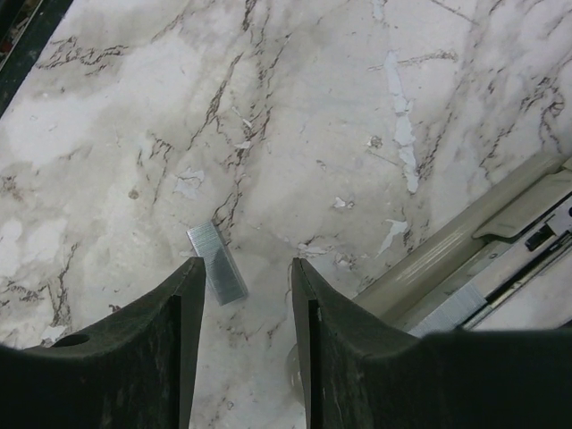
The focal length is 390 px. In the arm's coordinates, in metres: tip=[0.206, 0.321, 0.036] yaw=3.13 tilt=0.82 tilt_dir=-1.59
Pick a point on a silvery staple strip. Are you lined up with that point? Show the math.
Silvery staple strip: pixel (225, 281)
Where the gripper would land if lowered straight down: (252, 255)
Gap right in the picture ~ -0.011 m
Gap up in the picture ~ -0.011 m
Picture right, in the arm's axes = (cos(yaw), sin(yaw)) = (cos(3.13), sin(3.13)) = (-1.000, 0.012)
Picture up, in the arm's axes = (-sin(yaw), cos(yaw)) = (-0.012, -1.000)
Move = gap right * picture right + gap up * picture up = -0.011 * (-1.000, 0.012) + (-0.011) * (-0.012, -1.000) = (0.011, 0.011) m
Target = tip + move = (0.206, 0.321) + (0.011, 0.011) = (0.217, 0.332) m
Length of the move = sqrt(0.011**2 + 0.011**2) = 0.016 m
Lined up (within 0.02 m)? 0.016 < 0.02, so yes
